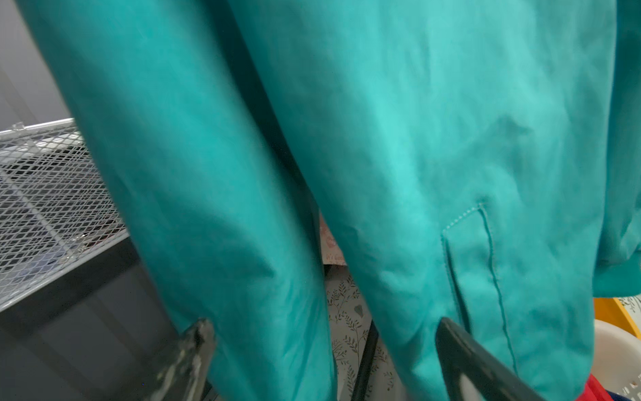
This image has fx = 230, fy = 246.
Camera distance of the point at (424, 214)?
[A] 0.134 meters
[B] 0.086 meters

[B]

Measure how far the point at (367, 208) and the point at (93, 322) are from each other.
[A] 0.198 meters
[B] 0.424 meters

[B]

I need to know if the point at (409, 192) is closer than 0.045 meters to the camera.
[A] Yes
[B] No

[B]

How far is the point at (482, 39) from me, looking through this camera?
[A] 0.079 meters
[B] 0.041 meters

[A]

